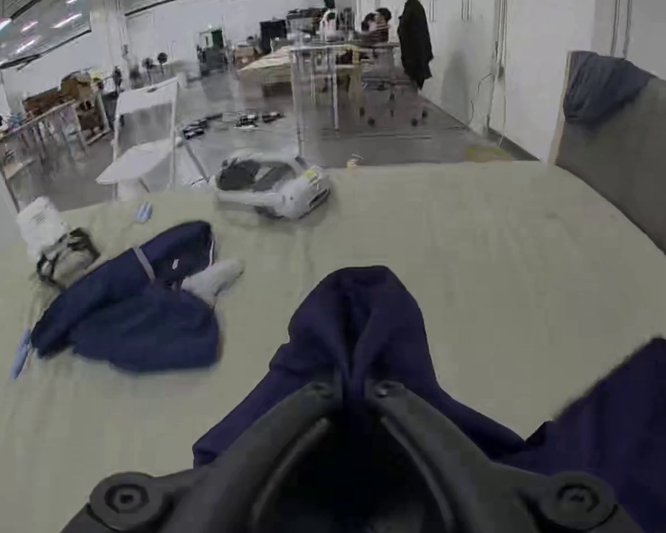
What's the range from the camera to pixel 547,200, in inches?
It's 26.5 inches away.
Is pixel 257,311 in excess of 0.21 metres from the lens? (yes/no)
yes
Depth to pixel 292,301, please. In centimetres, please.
That's 48.5 centimetres.
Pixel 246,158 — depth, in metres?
About 0.701 metres from the camera.
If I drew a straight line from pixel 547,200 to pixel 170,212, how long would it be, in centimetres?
Close to 96.7 centimetres.
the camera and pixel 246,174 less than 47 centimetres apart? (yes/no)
no
